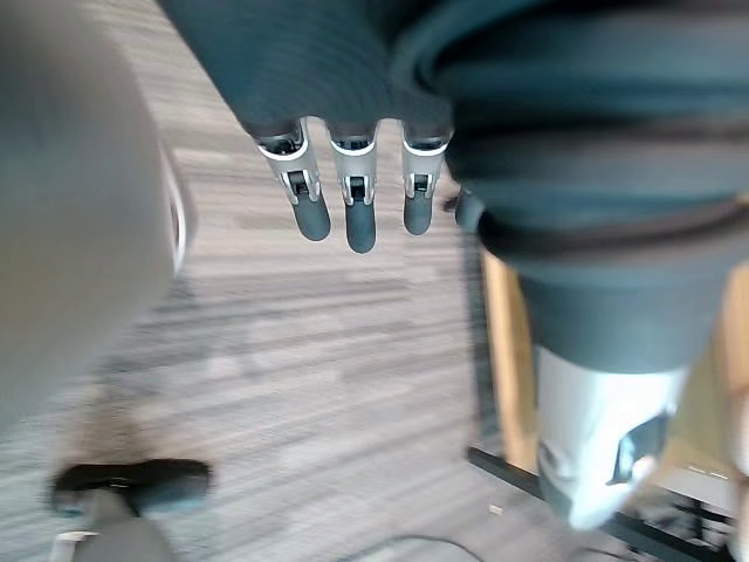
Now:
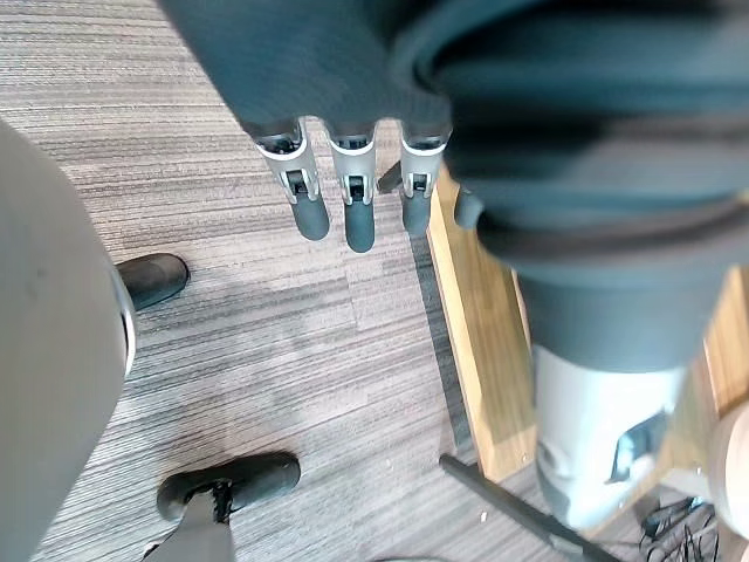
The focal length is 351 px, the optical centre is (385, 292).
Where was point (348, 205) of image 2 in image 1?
on the gripper
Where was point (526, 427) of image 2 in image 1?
hidden
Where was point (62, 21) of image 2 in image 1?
hidden
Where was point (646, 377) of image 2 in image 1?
on the gripper
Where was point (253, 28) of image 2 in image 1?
on the gripper
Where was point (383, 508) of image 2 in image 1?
[418, 491]
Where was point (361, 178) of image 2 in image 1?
on the gripper
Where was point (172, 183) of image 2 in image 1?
hidden
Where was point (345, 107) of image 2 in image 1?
on the gripper
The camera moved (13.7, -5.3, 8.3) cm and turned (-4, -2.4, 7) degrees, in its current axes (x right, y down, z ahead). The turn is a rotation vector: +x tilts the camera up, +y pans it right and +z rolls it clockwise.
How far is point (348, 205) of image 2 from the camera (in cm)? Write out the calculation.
Match in image 1: it moves with the camera, so can't triangulate
Estimated depth ≈ 15.6 cm
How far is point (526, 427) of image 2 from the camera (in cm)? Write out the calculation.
Match in image 1: hidden, so can't triangulate
Estimated depth ≈ 61.2 cm
